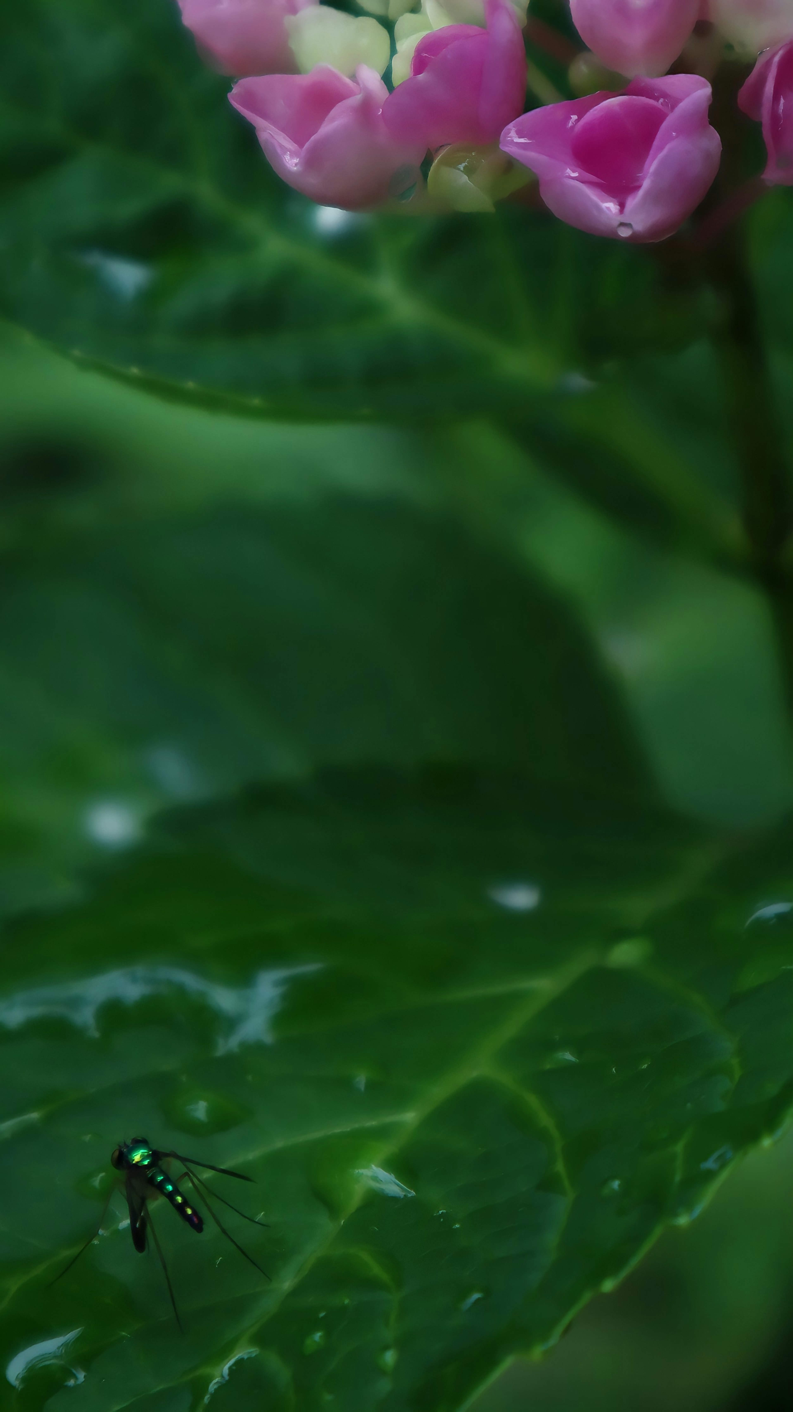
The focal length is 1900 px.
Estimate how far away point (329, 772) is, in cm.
12.6
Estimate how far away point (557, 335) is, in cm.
11.8
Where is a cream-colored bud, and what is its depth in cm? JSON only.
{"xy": [474, 177], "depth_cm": 9.8}
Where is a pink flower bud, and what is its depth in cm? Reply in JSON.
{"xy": [622, 156], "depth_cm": 9.4}
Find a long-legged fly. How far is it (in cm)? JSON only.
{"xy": [160, 1183], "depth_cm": 9.8}
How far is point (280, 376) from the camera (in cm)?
11.3
